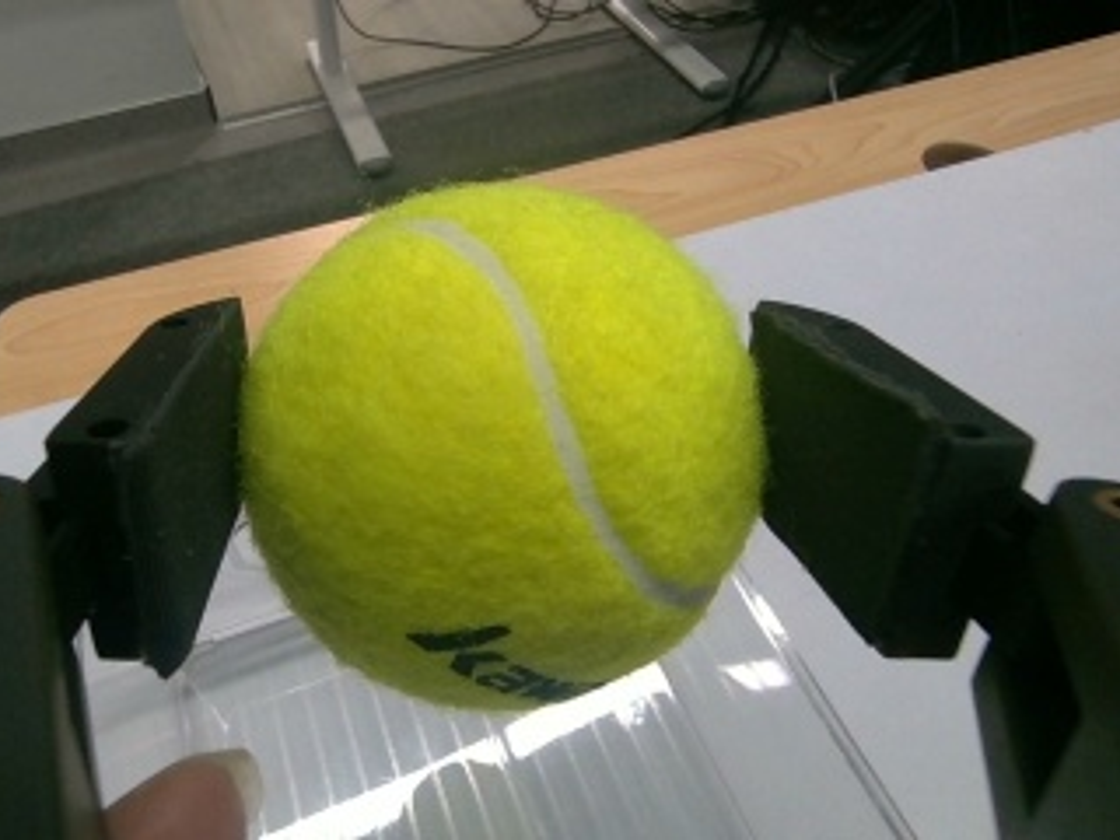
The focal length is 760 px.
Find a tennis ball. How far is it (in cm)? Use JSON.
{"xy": [502, 425], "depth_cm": 6.5}
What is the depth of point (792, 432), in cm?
9.4
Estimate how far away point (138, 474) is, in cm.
7.3
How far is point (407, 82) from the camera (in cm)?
179.5
